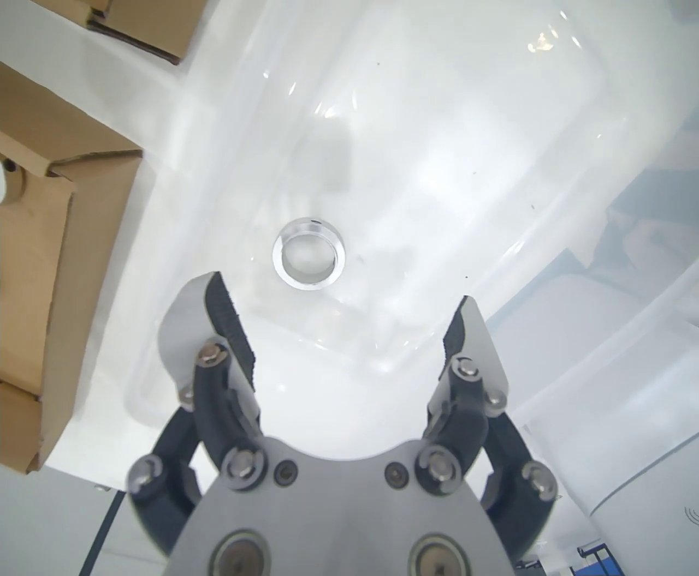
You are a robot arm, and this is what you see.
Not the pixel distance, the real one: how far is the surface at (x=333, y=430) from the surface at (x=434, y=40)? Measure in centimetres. Roughly 34.8 centimetres.
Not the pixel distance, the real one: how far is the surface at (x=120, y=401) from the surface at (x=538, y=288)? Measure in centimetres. Roughly 41.7 centimetres.
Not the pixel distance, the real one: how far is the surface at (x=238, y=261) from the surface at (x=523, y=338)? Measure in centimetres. Roughly 26.9 centimetres.
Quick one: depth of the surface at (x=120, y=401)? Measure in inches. The camera is 10.2 inches from the surface at (x=120, y=401).
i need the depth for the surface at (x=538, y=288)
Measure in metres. I'd estimate 0.218 metres.
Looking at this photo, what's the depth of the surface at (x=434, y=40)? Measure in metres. The camera is 0.131 metres from the surface at (x=434, y=40).
